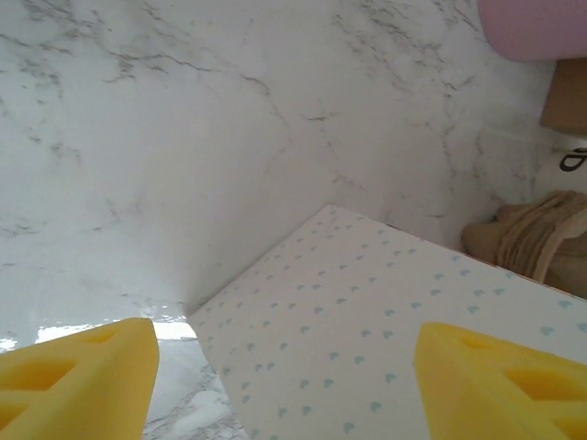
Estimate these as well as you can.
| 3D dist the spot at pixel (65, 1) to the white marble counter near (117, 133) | 5.5 cm |
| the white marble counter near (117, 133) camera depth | 17.7 cm |
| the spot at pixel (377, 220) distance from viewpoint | 26.6 cm |
